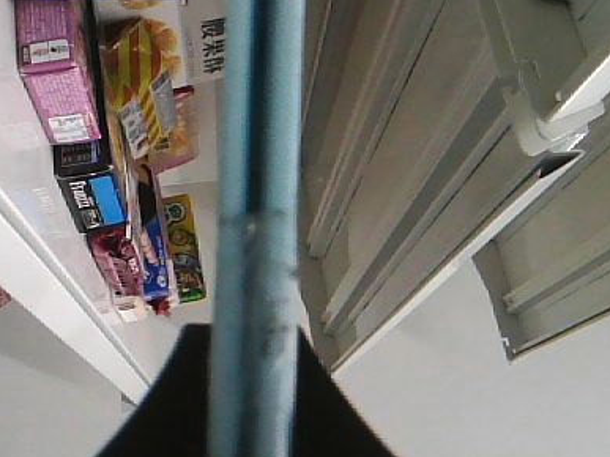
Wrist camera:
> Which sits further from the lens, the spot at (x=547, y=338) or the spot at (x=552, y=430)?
The spot at (x=552, y=430).
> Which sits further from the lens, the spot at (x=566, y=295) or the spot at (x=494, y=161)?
The spot at (x=566, y=295).
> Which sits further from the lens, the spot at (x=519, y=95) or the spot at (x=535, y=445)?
The spot at (x=535, y=445).
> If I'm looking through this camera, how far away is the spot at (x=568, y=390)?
Approximately 133.6 cm.
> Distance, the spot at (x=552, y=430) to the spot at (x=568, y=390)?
Approximately 7.2 cm.
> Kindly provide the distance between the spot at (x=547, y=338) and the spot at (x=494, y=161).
Approximately 68.0 cm.
